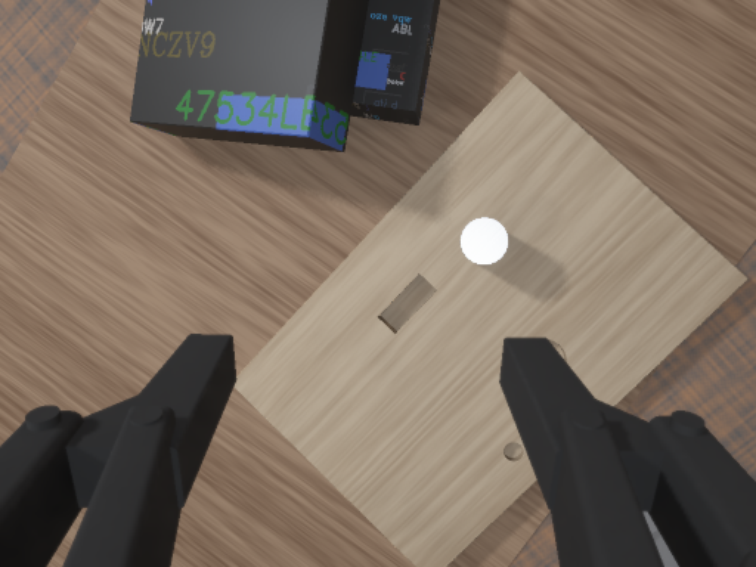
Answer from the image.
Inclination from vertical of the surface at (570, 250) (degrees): 90
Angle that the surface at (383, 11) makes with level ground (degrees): 0
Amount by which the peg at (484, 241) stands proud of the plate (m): 0.023
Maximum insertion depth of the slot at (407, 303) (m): 0.009
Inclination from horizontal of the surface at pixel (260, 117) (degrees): 19
